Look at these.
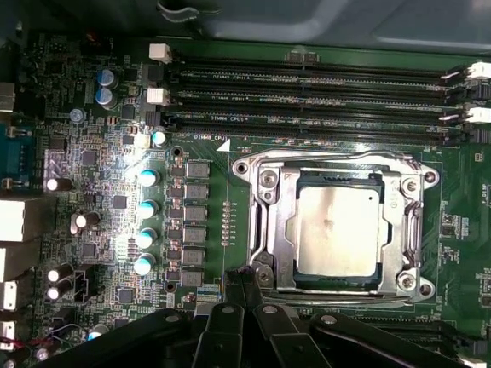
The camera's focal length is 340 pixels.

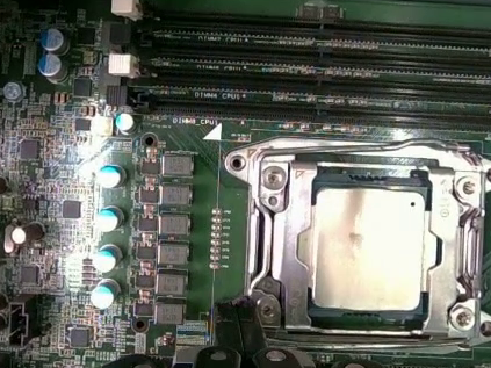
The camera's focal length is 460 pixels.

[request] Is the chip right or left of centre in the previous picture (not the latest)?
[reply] left
